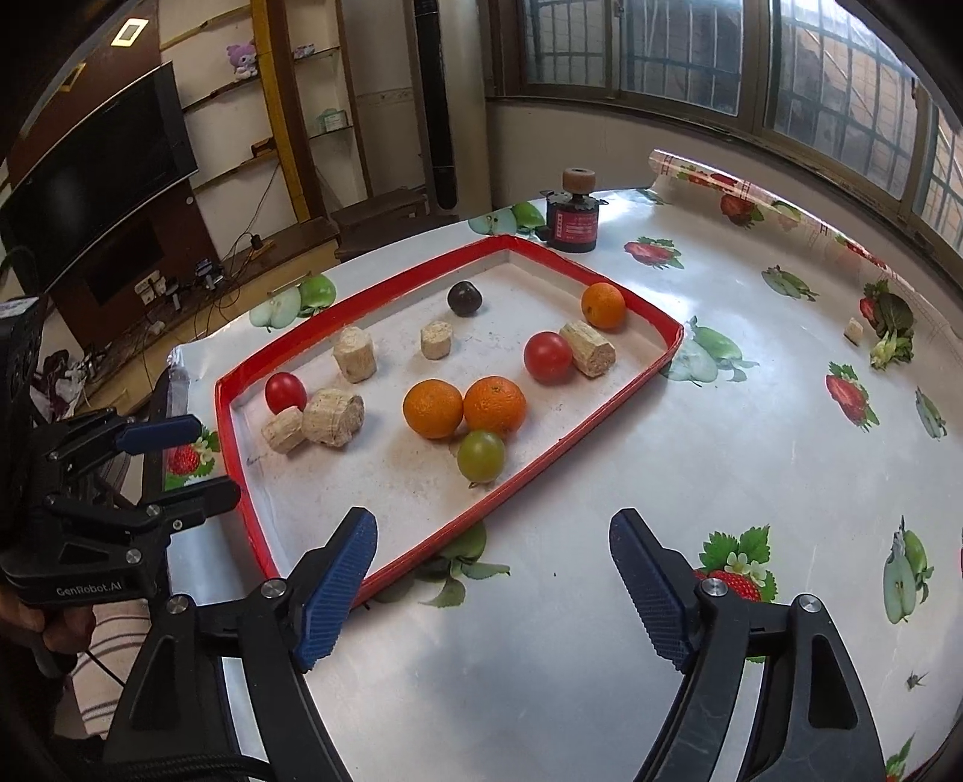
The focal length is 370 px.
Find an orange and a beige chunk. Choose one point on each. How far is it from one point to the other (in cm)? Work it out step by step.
Orange: at (433, 403), depth ≈ 20.3 cm
Beige chunk: at (593, 354), depth ≈ 23.0 cm
Difference in the image plane ≈ 10.3 cm
Depth difference = 23.0 − 20.3 = 2.7 cm
Distance = √(difference in the image plane² + depth difference²) = √(10.3² + 2.7²) = 10.6 cm
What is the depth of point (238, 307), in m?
1.358
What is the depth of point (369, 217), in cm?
126.5
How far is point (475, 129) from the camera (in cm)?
148.8
